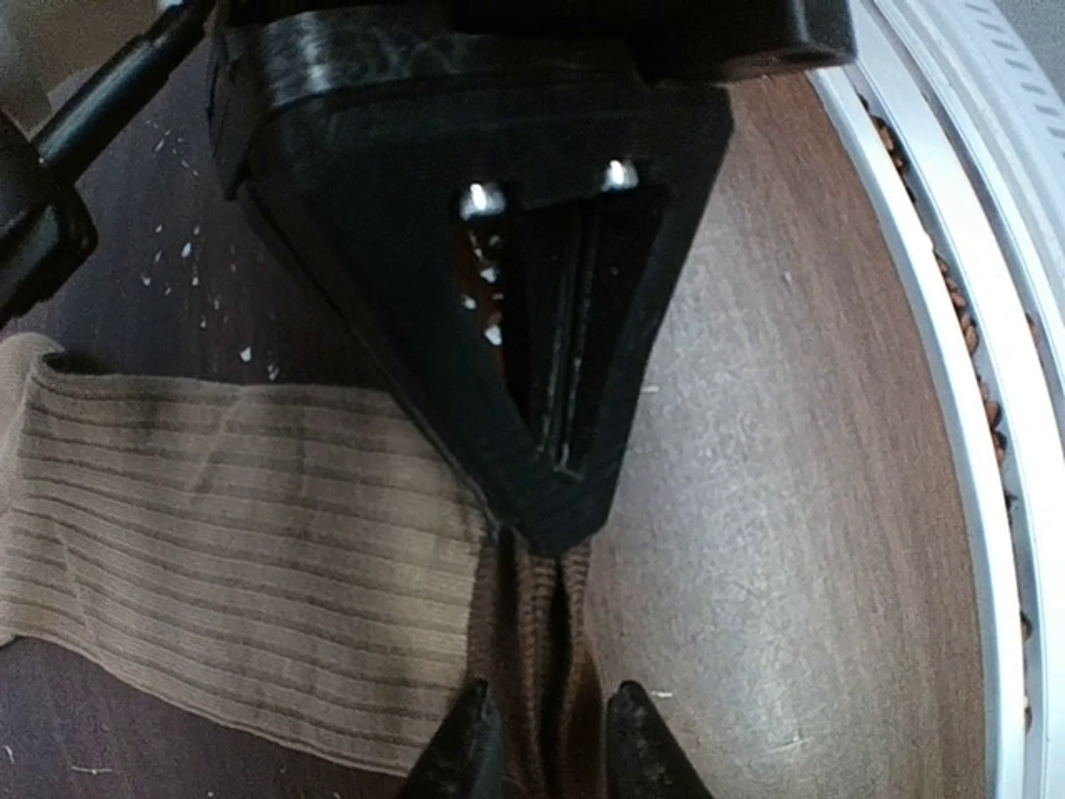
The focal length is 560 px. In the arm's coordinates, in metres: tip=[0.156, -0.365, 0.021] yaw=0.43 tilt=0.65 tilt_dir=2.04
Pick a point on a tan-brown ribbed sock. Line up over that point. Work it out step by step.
Tan-brown ribbed sock: pixel (257, 553)
Where the gripper would land: (554, 691)
Gap right in the image ≈ -0.066 m
Gap up in the image ≈ 0.026 m
Image right, in the arm's axes = (cos(yaw), sin(yaw)) = (cos(0.43), sin(0.43)) = (0.909, 0.417)
Image up, in the arm's axes = (-sin(yaw), cos(yaw)) = (-0.417, 0.909)
Move = gap right × image right + gap up × image up = -0.066 × (0.909, 0.417) + 0.026 × (-0.417, 0.909) = (-0.071, -0.004) m
Target = tip + move = (0.156, -0.365) + (-0.071, -0.004) = (0.085, -0.369) m
Length of the move = √((-0.071)² + (-0.004)²) = 0.071 m
Lined up to begin with (within 0.02 m)? 0.071 ≥ 0.02, so no
